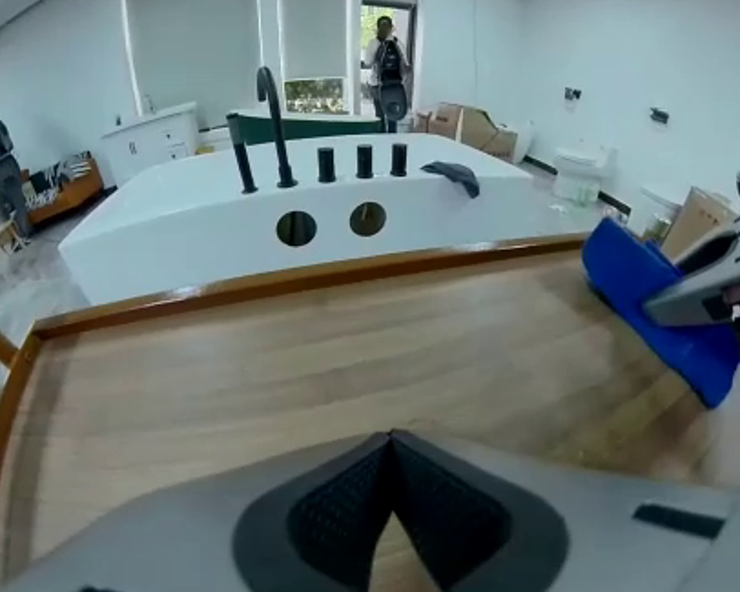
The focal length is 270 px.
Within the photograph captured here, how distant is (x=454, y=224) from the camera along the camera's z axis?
2.778ft

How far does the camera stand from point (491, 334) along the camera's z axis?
0.169 metres

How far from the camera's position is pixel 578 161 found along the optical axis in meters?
1.955

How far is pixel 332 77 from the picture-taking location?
282.6 cm

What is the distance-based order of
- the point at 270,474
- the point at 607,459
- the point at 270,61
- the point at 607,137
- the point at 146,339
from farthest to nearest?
the point at 270,61
the point at 607,137
the point at 146,339
the point at 607,459
the point at 270,474

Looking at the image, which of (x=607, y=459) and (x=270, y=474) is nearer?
(x=270, y=474)

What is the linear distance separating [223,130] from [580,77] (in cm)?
416.7

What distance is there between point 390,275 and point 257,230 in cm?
59.0

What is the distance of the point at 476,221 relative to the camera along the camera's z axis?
85.9 centimetres

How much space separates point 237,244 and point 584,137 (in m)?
3.597

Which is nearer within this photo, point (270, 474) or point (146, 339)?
point (270, 474)

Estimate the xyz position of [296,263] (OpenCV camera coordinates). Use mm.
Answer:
(-213, -94, 781)

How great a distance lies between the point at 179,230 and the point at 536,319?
2.509 ft

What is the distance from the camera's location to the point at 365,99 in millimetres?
3075

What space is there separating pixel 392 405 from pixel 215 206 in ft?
2.203

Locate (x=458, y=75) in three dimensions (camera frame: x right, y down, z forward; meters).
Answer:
(1.068, -2.783, 2.811)

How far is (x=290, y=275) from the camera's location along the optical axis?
191 mm

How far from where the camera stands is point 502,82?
2.922 metres

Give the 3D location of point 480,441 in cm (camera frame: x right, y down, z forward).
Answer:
(5.5, 7.4, 12.2)

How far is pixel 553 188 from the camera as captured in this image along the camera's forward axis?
7.835ft

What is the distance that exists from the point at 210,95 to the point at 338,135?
1.967 m

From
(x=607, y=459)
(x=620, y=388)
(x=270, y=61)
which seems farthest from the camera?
(x=270, y=61)

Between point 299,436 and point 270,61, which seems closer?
point 299,436
